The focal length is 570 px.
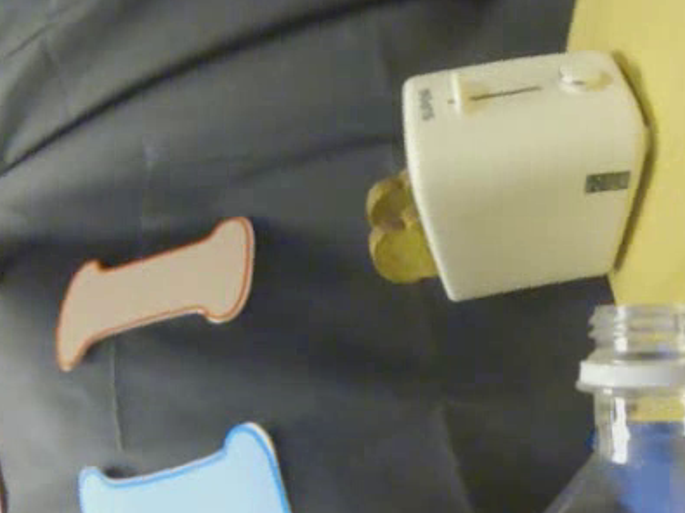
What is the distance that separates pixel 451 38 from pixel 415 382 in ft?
1.826

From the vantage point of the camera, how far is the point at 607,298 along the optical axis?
1.768 ft

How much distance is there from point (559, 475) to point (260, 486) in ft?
1.057

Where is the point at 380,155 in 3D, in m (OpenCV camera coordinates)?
(0.040, -0.148, 0.728)

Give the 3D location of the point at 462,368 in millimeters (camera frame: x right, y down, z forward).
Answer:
(122, 130, 549)

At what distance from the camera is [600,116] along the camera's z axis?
0.339 metres

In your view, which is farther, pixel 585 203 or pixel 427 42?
pixel 427 42

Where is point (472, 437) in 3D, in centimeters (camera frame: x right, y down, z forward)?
(12.3, 20.2, 51.1)

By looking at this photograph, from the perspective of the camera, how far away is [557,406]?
499 mm

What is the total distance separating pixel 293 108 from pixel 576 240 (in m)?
0.536

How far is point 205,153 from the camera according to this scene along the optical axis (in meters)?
0.844

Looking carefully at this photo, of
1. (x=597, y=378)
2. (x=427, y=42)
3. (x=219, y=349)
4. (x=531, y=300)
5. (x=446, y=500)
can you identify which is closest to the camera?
(x=597, y=378)

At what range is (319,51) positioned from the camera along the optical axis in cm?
79.7

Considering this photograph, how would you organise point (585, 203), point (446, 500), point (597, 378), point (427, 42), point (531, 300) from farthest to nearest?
point (427, 42) > point (531, 300) > point (446, 500) > point (585, 203) > point (597, 378)

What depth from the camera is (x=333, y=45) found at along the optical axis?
0.789m

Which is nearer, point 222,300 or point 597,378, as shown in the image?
point 597,378

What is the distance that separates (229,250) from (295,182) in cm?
12.7

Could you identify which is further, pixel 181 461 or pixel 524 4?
pixel 524 4

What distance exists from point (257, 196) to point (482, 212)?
1.390ft

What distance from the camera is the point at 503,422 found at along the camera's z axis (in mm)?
508

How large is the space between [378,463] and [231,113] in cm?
63.6

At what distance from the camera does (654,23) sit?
1.012 ft

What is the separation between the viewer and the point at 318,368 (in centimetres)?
60.1
